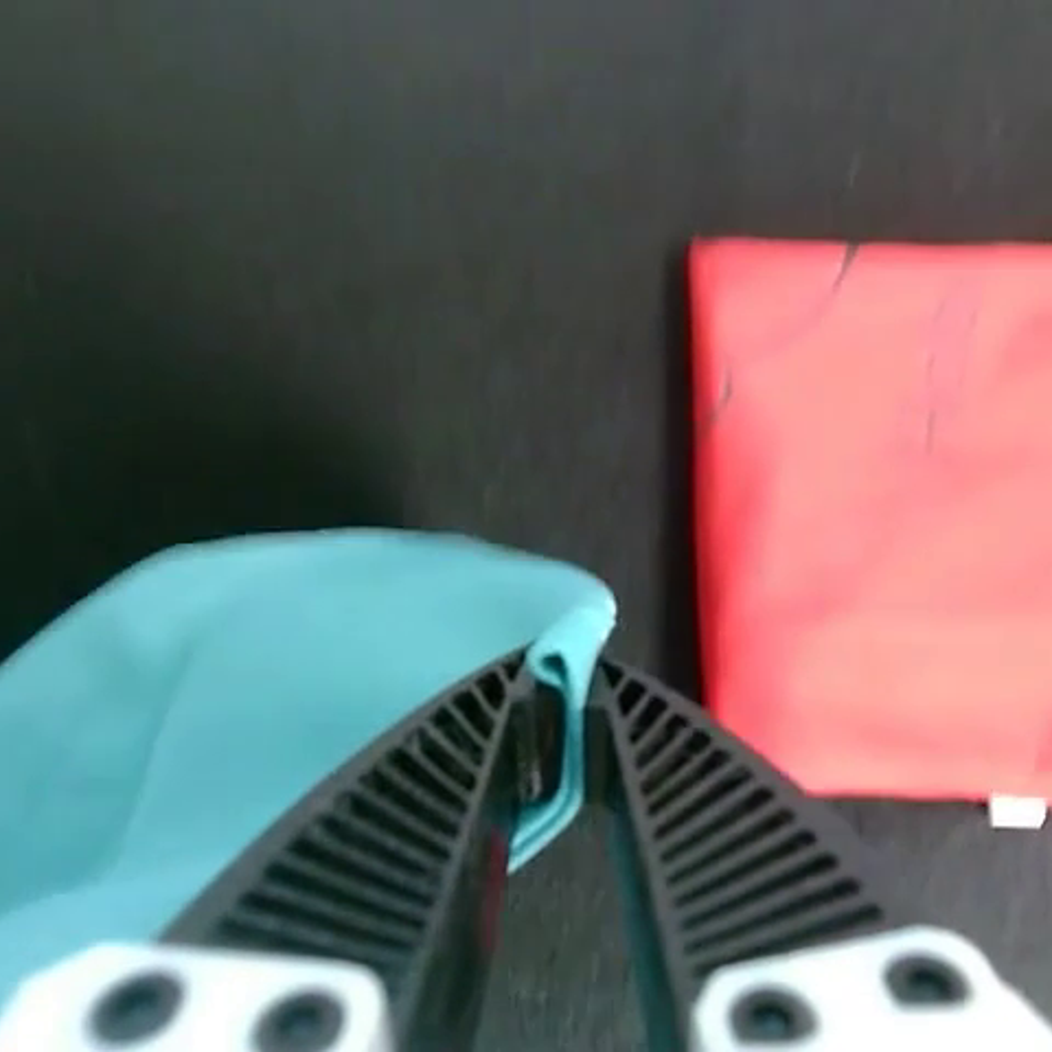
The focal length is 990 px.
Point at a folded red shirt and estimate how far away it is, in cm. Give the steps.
Location: (965, 505)
Opposite edges: (1001, 246), (1001, 794)
Apparent size = 794 - 246 = 548 px
Real size: about 15.4 cm
Depth = focal length * real size / apparent size = 990 * 15.4 / 548 = 27.8 cm
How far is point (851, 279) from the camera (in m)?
0.283
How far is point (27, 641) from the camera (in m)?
0.264
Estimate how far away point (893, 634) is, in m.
0.253
